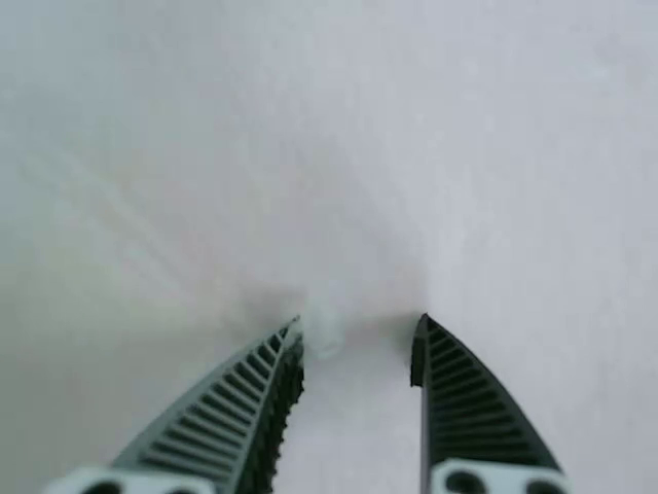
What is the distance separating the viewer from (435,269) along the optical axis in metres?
0.137

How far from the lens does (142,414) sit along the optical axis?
144mm

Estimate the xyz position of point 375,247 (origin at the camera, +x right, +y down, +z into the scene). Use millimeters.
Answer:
(14, 0, 137)

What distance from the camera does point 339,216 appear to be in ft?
0.447

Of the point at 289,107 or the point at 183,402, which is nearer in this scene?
the point at 183,402

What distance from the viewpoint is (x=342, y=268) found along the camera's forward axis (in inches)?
5.43

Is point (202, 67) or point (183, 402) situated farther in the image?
point (202, 67)

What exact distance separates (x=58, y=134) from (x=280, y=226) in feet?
0.229

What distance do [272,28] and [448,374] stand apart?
0.103 metres

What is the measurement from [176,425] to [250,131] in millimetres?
83

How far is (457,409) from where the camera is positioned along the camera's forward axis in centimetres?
9.0

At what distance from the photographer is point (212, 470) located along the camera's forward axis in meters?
0.076

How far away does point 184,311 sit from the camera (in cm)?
14.0

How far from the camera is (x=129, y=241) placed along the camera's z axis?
139 mm

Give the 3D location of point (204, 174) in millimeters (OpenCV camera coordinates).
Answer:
(-36, -22, 136)

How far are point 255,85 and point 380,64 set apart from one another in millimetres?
36

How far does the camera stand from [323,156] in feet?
0.441

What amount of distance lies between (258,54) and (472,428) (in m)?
0.110

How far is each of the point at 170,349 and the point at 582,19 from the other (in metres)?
0.152

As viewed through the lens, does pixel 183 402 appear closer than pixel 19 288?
Yes

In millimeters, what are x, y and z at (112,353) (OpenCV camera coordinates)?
(-66, 32, 143)
